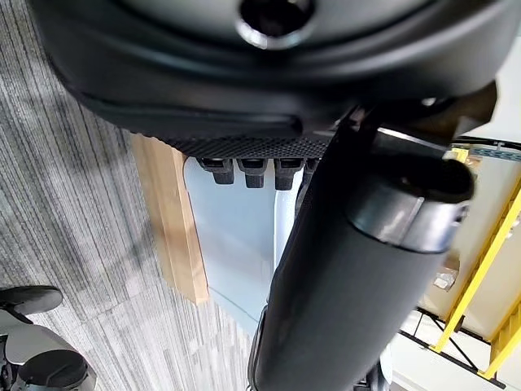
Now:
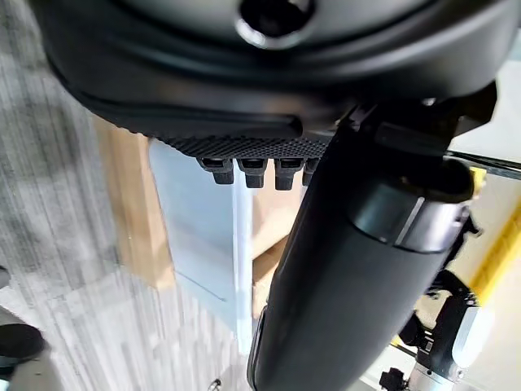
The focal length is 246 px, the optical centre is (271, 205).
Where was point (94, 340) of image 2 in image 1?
[140, 349]
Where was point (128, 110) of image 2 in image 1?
on the gripper
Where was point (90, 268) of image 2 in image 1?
[134, 282]
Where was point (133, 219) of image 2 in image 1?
[172, 237]
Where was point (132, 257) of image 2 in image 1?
[172, 272]
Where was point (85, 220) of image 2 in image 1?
[128, 238]
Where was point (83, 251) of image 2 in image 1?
[127, 267]
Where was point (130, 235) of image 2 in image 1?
[170, 252]
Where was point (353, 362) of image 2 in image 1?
on the gripper
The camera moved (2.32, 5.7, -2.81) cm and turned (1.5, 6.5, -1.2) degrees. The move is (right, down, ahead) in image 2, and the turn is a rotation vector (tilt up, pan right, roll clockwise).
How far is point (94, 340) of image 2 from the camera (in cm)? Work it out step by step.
Match in image 1: (140, 349)
Lens distortion: small
With the camera's turn undone = (140, 349) rotated by (-1.5, -6.5, 1.2) degrees = (96, 365)
Shift in y = 365 - 340 = 25 px
Pixels from centre = 365 - 205 = 160 px
Depth = (focal length · move down - pixels from centre · move ahead) / shift = (246 · 5.7 - 160 · (-2.81)) / 25 = (1402.2 - (-449.6)) / 25 = 1851.8 / 25 = 74.1 cm
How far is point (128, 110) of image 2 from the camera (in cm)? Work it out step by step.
Match in image 1: it moves with the camera, so can't triangulate
Depth by eye ≈ 5.5 cm
